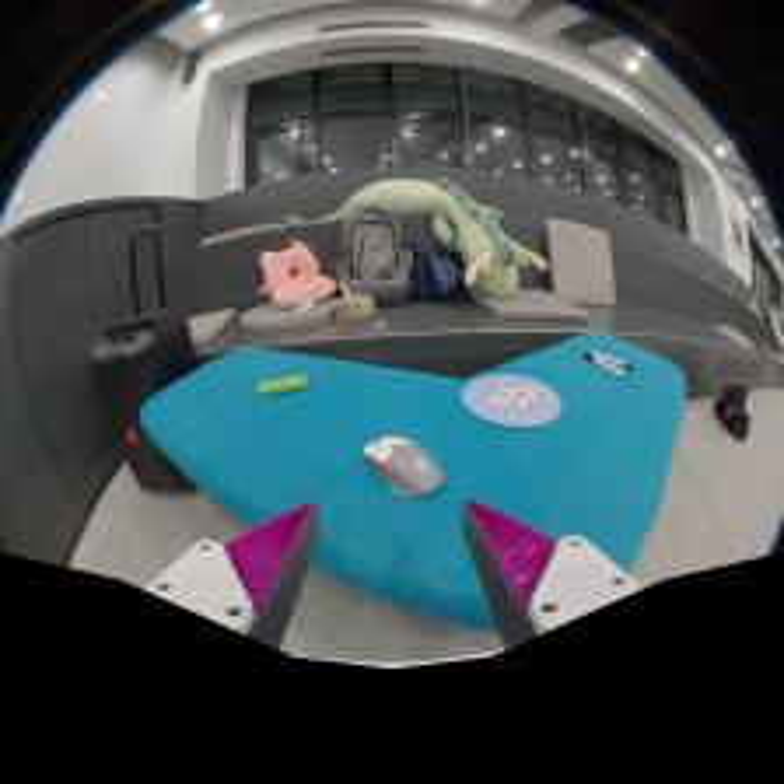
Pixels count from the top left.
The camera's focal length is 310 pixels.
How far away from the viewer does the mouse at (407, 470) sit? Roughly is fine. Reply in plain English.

In this image, the depth of the mouse at (407, 470) is roughly 38 centimeters.

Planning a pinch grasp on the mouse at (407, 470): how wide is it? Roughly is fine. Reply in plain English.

The width of the mouse at (407, 470) is 7 centimeters.

